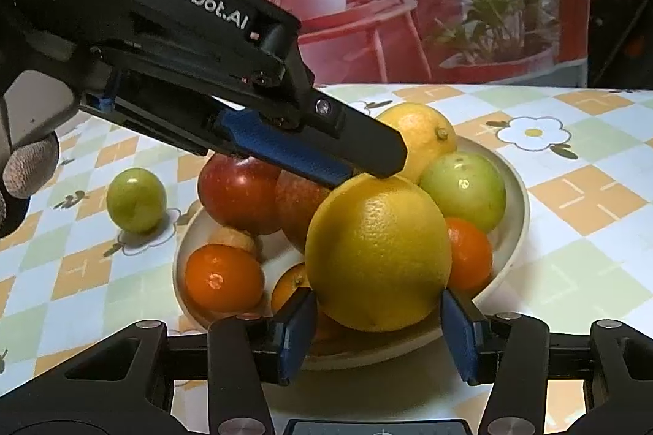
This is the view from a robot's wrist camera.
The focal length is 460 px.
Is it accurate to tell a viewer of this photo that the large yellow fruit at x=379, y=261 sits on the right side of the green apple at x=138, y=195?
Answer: Yes.
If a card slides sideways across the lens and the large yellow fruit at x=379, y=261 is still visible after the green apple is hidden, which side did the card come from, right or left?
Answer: Left.
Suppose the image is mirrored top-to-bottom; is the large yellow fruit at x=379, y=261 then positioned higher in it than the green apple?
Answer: Yes.
